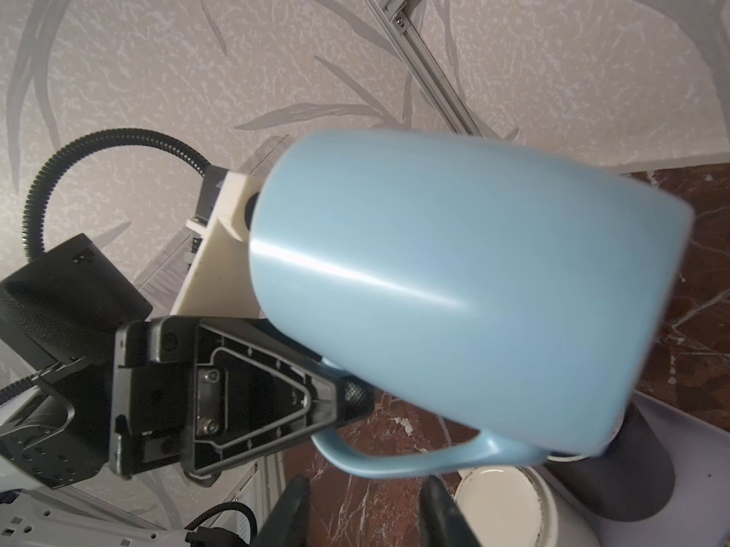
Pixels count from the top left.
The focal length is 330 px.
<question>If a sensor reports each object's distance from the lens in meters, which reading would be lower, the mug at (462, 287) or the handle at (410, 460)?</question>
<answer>The mug.</answer>
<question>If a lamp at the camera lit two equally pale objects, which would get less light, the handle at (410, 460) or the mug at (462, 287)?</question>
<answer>The handle.</answer>
